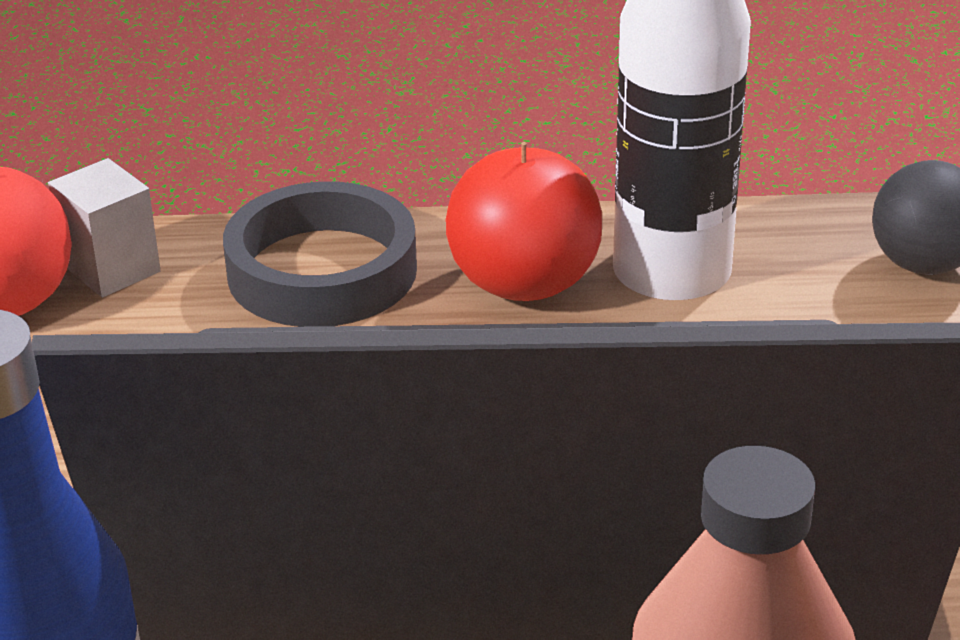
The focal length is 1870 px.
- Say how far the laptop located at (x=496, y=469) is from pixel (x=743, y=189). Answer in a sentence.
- The actual distance between the laptop located at (x=496, y=469) and pixel (x=743, y=189) is close to 1774 mm.
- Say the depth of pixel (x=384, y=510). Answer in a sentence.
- The distance between the lens and pixel (x=384, y=510) is 646 mm.
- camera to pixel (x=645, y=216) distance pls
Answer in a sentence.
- Pixel (x=645, y=216) sits 901 mm from the camera.
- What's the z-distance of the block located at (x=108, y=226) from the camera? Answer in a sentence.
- Relative to the camera, the block located at (x=108, y=226) sits at a depth of 916 mm.
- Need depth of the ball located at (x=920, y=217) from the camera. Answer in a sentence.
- In this image, the depth of the ball located at (x=920, y=217) is roughly 902 mm.
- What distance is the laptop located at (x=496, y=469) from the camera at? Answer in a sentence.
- The laptop located at (x=496, y=469) appears at a camera distance of 627 mm.
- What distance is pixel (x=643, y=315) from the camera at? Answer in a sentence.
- Looking through the camera, pixel (x=643, y=315) is about 914 mm away.
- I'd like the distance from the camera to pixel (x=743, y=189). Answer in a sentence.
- By my estimate, pixel (x=743, y=189) is 2358 mm from the camera.
